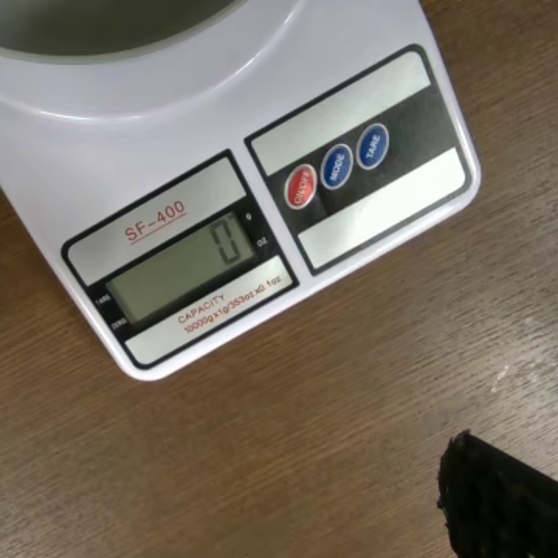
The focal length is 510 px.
how far is the white scale at pixel [222, 140] in front of gripper along the direction its pointing
(Unit: meters) Round it.
0.10
how far to strafe and how far to raise or lower to aim at the white scale at pixel [222, 140]
(Unit: meters) Round it.
0.00 to the right and 0.04 up
The display at pixel [211, 250]: still ahead of the fingertips after they advance 0.06 meters in the direction they face? True or false?
true
